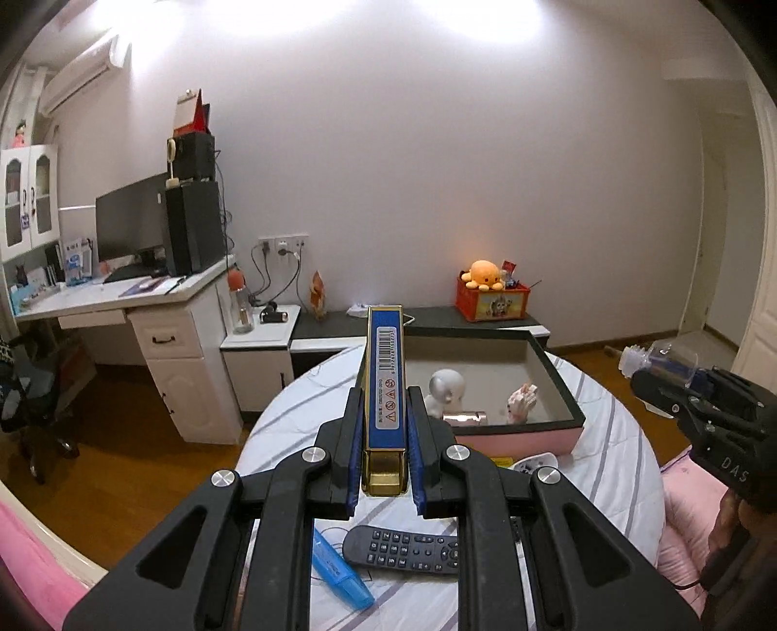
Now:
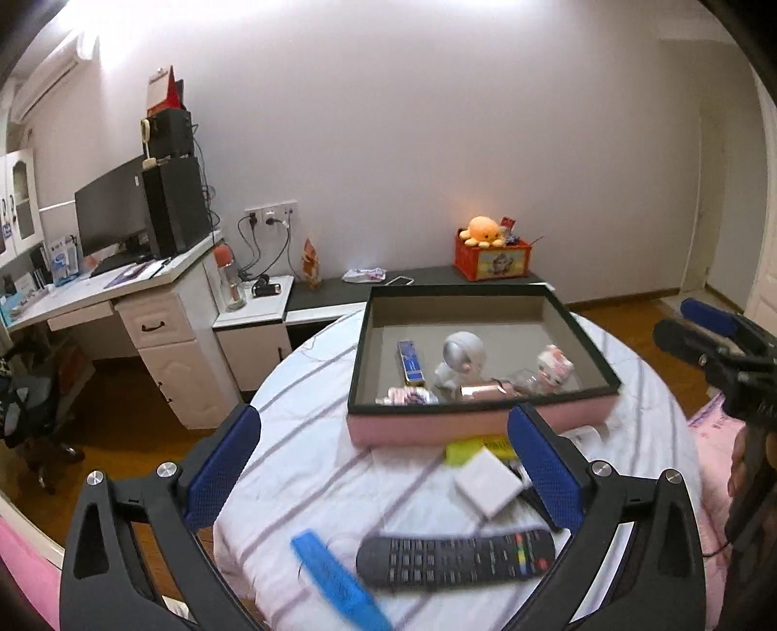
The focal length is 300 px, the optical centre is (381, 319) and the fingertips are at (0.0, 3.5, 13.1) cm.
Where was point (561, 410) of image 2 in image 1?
[526, 438]
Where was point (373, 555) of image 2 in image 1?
[357, 540]
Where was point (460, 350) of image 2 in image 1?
[443, 384]
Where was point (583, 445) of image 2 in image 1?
[542, 466]
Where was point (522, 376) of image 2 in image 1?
[498, 409]
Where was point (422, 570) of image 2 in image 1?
[396, 557]
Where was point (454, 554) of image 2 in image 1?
[424, 548]
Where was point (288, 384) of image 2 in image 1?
[294, 404]
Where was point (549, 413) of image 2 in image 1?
[516, 440]
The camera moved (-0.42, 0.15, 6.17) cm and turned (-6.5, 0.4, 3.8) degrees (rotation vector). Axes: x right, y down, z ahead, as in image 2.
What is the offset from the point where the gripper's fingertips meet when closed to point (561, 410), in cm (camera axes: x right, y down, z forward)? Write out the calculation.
Match in image 1: (526, 438)
Lens distortion: too large to triangulate
Depth ≈ 24.2 cm
Right of the camera ≈ 17.4 cm
Down from the camera ≈ 8.8 cm
From the fingertips = (right, down, depth) - fingertips = (17.4, 8.8, 24.2) - (0.0, 3.5, 13.1) = (17.4, 5.3, 11.1) cm
If I closed now, would that point be between the fingertips? no
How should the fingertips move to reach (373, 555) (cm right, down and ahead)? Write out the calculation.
Match in image 1: (357, 540)
Lens distortion: large, but it has little effect on this depth
Without the rotation = (357, 540) rotated by (6.5, -0.4, -3.8) degrees = (369, 493)
Parallax in y = 493 - 555 = -62 px
Pixels from centre = 493 - 319 = 174 px
Depth = (focal length * move down - pixels from centre * move ahead) / parallax = (300 * 0.15 - 174 * 6.17) / (-62) = (45 - 1073.58) / (-62) = -1028.58 / (-62) = 16.6 cm
Right of the camera ≈ -0.5 cm
Down from the camera ≈ 17.0 cm
From the fingertips = (right, down, depth) - fingertips = (-0.5, 17.0, 16.6) - (0.0, 3.5, 13.1) = (-0.5, 13.5, 3.5) cm
If I closed now, would that point be between the fingertips? no
